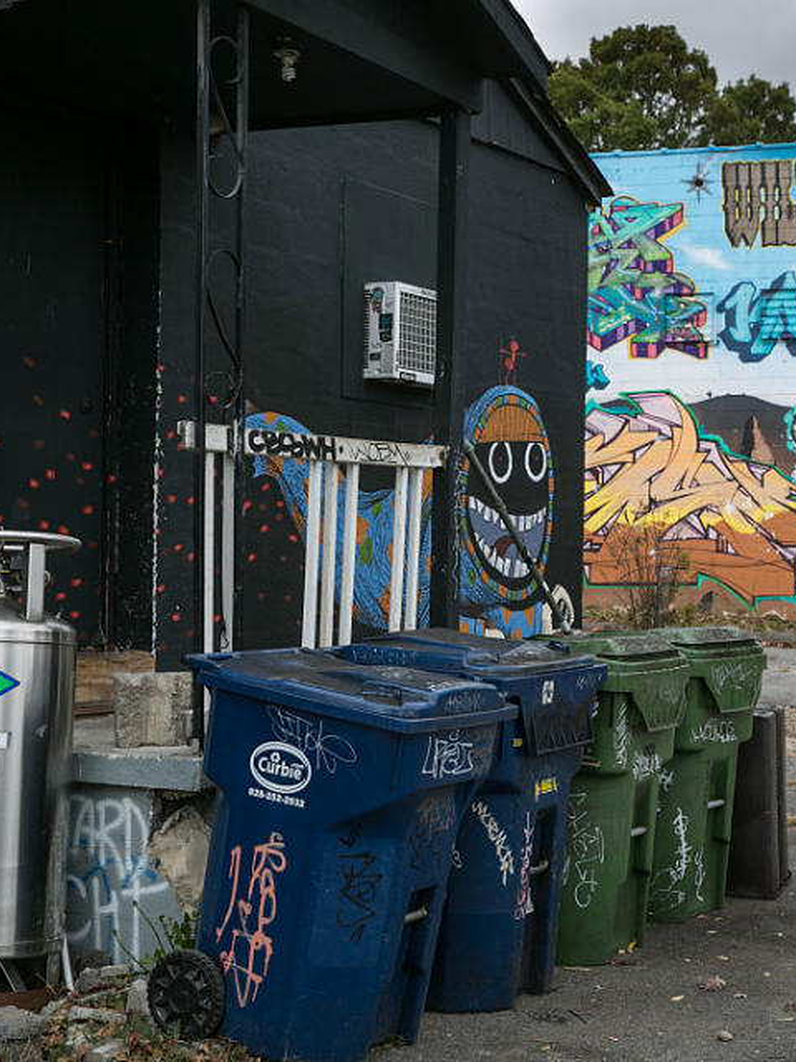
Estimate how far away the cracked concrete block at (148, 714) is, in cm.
516.4
